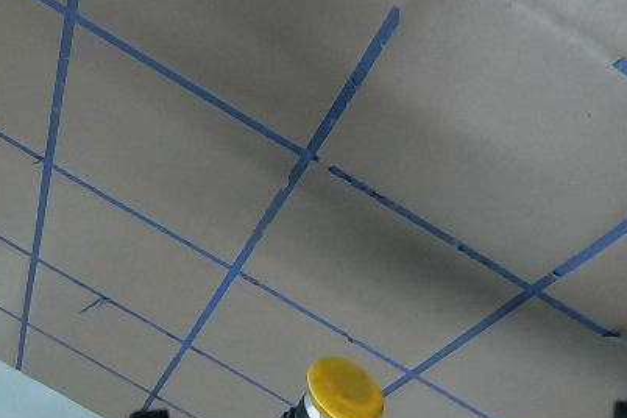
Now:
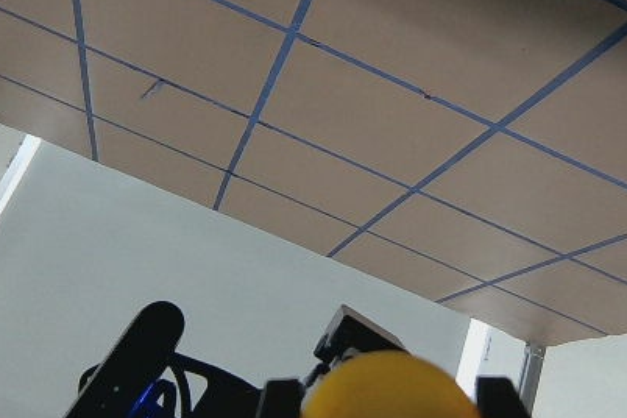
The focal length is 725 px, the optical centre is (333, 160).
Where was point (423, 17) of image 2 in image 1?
[350, 271]
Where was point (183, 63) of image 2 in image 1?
[128, 285]
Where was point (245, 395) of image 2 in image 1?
moved
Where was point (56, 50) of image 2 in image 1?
[8, 260]
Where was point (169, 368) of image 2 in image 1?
moved
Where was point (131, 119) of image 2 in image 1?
[66, 332]
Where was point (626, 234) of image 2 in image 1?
out of view
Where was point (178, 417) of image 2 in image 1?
moved
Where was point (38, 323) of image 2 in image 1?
out of view
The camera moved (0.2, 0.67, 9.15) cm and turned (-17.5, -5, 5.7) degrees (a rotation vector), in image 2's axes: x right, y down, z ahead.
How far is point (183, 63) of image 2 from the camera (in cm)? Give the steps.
Match in image 1: (128, 285)
Lens distortion: small
Corrected for the turn = (128, 285) rotated by (17.5, 5, -5.7) degrees = (199, 78)
Parallax in x = 199 − 183 = 16 px
Pixels from centre = 199 − 333 = -134 px
Depth = (focal length × move right − pixels from centre × move ahead) / parallax = (725 × 0.2 − (-134) × 9.15) / 16 = (145 − (-1226.1)) / 16 = 1371.1 / 16 = 85.7 cm
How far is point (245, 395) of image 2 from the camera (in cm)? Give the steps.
Match in image 1: it moved, so can't triangulate
Estimated depth ≈ 30.4 cm
